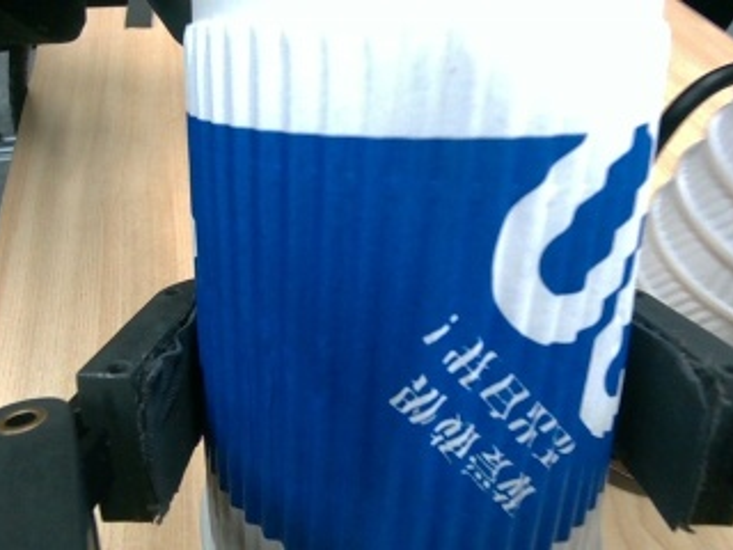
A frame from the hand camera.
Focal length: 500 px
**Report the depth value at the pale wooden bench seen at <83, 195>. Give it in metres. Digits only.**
0.269

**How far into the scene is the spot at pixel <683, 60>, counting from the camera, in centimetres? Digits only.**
44.4

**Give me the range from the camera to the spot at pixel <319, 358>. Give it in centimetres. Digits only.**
5.6

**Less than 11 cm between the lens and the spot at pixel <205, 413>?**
yes

